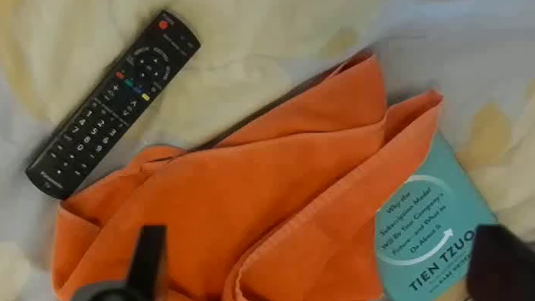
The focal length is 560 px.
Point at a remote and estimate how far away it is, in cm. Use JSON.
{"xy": [113, 106], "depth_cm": 52.9}
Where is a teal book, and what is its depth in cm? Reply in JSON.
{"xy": [427, 244], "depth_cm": 65.2}
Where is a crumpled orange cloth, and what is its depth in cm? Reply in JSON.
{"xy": [213, 212], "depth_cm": 56.5}
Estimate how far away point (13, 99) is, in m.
0.528
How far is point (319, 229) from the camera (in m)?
0.584
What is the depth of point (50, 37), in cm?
51.8
